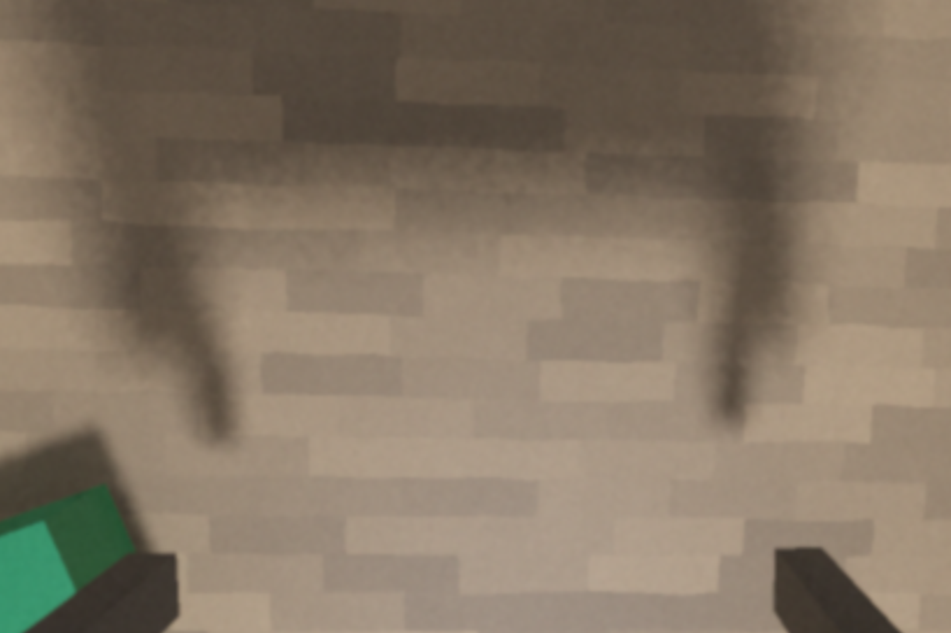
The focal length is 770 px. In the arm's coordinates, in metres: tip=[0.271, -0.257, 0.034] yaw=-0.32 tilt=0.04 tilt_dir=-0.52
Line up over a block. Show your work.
Block: at (8, 573)
Where the gripper would land: (484, 501)
Gap right in the image ≈ -0.084 m
Gap up in the image ≈ -0.004 m
Image right, in the arm's axes = (cos(yaw), sin(yaw)) = (cos(-0.32), sin(-0.32)) = (0.949, -0.315)
Image up, in the arm's axes = (-sin(yaw), cos(yaw)) = (0.315, 0.949)
Move = gap right × image right + gap up × image up = -0.084 × (0.949, -0.315) + (-0.004) × (0.315, 0.949) = (-0.081, 0.023) m
Target = tip + move = (0.271, -0.257) + (-0.081, 0.023) = (0.190, -0.234) m
Distance to move = √((-0.081)² + 0.023²) = 0.084 m
Lined up already (within 0.02 m)? 0.084 ≥ 0.02, so no
